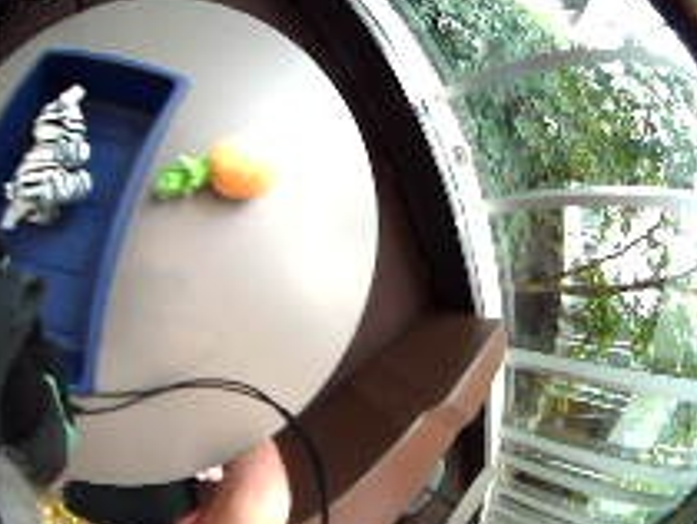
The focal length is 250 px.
I want to know how far the spot at (x=283, y=174) is from the camera. (in mm)
Answer: The depth of the spot at (x=283, y=174) is 436 mm.
I want to know how far the spot at (x=137, y=412) is from the camera. (in mm)
Answer: The depth of the spot at (x=137, y=412) is 230 mm.
I want to know how far the spot at (x=187, y=280) is from the camera. (in mm)
Answer: The depth of the spot at (x=187, y=280) is 312 mm.
I want to know how far the spot at (x=214, y=237) is from the camera. (in mm)
Answer: The depth of the spot at (x=214, y=237) is 346 mm.
I want to know how far the spot at (x=353, y=240) is from the camera. (in mm)
Answer: The depth of the spot at (x=353, y=240) is 519 mm.
I want to know how far the spot at (x=330, y=296) is from the camera. (in mm)
Answer: The depth of the spot at (x=330, y=296) is 462 mm.
depth from camera for the spot at (x=117, y=369)
(in mm)
Answer: From the lens, the spot at (x=117, y=369) is about 226 mm away.
